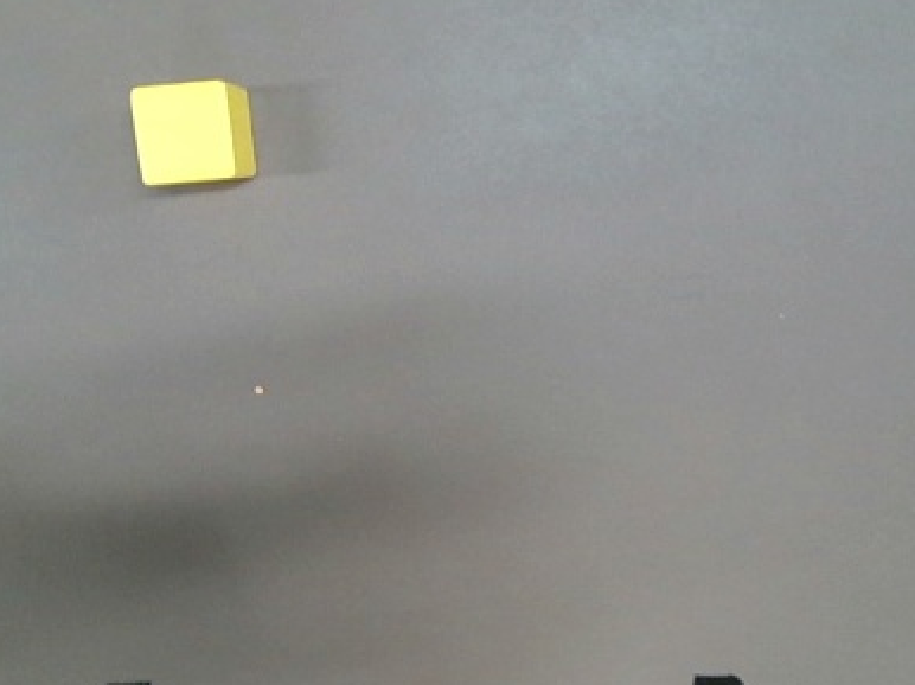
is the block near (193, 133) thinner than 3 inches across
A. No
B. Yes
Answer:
B
